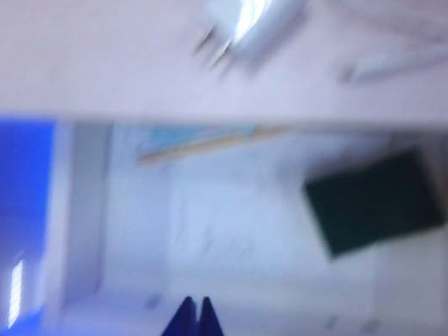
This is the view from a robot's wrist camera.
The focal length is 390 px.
Query: What's the minimum gripper opening that fits around the sponge?
Result: It measures about 0.066 m.
Query: Please estimate the real-world length of the sponge, taking its longest visible dimension.
Result: Maybe 0.103 m.
Query: the depth at the sponge?
Result: Roughly 0.339 m.
